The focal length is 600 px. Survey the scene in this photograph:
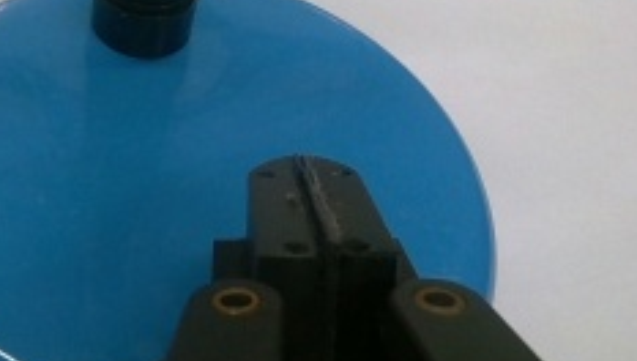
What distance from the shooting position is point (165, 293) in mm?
103

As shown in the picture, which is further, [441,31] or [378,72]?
[441,31]

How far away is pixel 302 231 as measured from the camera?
0.086 m

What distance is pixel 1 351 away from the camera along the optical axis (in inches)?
3.54

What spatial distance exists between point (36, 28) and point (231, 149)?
5.5 cm

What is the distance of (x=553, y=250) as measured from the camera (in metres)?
0.173

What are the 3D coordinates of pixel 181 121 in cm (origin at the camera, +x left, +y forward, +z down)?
(3.0, 12.7, -1.3)

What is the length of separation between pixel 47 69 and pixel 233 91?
4.2 cm

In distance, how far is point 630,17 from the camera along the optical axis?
27.1 cm

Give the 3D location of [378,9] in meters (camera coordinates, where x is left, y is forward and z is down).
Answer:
(-0.021, 0.221, -0.062)

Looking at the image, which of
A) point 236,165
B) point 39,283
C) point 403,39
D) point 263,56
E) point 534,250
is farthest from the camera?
point 403,39

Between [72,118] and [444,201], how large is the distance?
3.27 inches

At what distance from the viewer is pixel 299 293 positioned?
0.079 meters

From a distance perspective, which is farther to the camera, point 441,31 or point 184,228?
point 441,31

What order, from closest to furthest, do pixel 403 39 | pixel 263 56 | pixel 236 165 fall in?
pixel 236 165 → pixel 263 56 → pixel 403 39

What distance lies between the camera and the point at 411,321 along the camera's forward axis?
0.071m

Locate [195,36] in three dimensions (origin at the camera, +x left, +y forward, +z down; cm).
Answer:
(3.1, 14.5, -3.5)

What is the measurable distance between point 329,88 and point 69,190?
67 mm

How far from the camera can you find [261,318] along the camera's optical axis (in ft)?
0.228

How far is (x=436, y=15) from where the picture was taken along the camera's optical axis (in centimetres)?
23.0

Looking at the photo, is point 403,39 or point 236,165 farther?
point 403,39

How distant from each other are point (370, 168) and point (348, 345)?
6.1 centimetres
